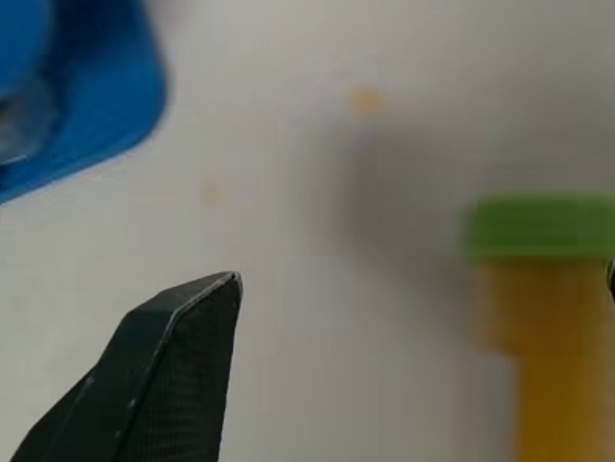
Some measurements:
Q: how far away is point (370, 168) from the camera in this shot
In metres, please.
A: 0.142 metres.
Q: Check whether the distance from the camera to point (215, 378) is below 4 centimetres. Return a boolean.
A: False
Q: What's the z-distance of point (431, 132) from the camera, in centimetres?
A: 13.9 centimetres.
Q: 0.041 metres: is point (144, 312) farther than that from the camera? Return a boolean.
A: True
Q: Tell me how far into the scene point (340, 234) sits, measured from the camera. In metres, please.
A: 0.141 metres.
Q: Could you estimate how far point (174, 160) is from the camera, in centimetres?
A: 15.6 centimetres.
